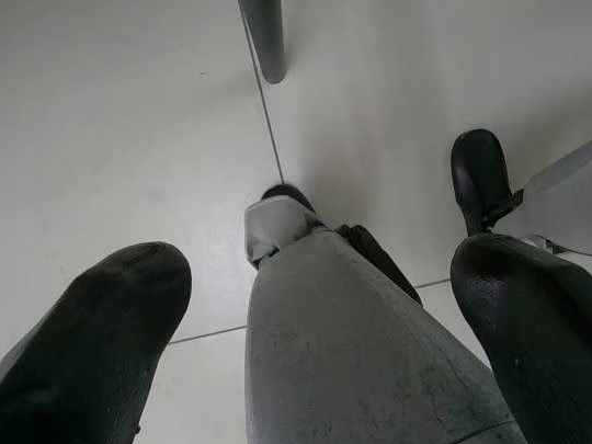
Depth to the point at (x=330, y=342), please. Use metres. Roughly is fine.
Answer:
0.13
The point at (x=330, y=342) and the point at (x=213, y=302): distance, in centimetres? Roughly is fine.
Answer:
52
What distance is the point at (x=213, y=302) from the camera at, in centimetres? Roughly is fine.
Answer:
64
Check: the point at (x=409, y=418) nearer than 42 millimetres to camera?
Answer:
No
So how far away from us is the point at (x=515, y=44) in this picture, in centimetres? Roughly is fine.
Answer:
59
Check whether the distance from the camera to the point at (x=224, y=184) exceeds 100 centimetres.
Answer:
No
